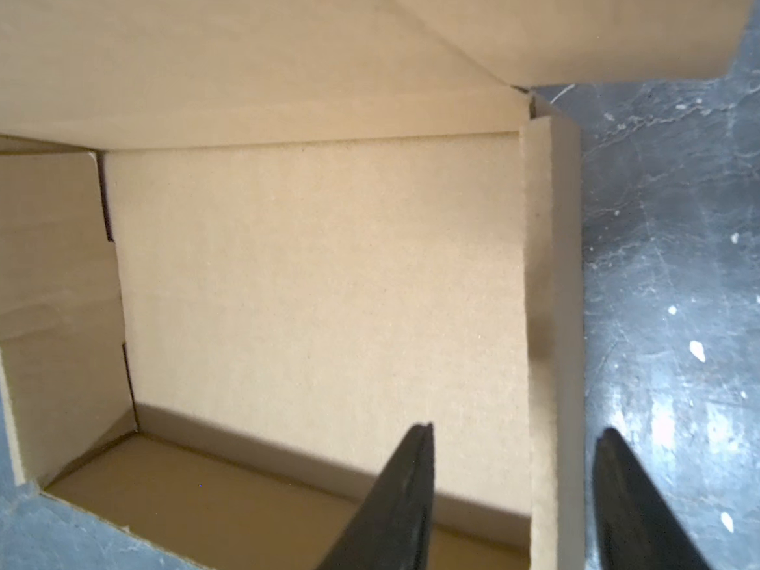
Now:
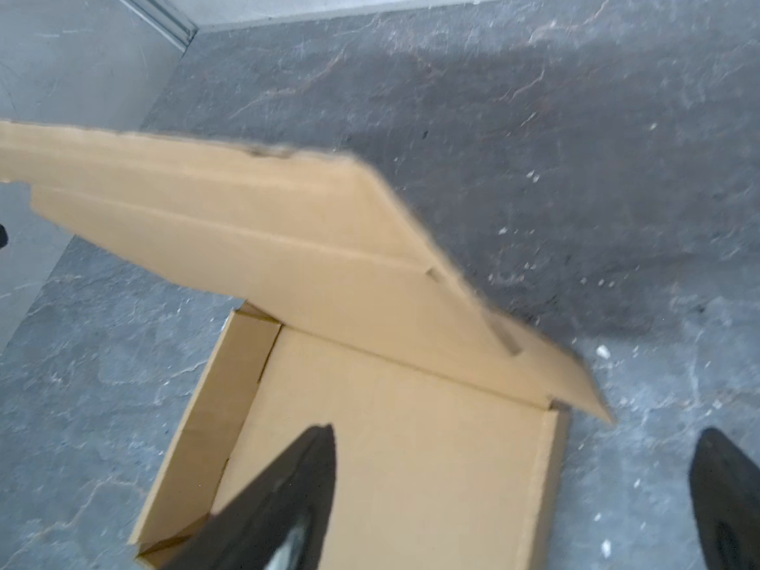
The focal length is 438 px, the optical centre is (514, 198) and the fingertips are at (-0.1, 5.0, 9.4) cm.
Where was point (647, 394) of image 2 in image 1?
[728, 74]
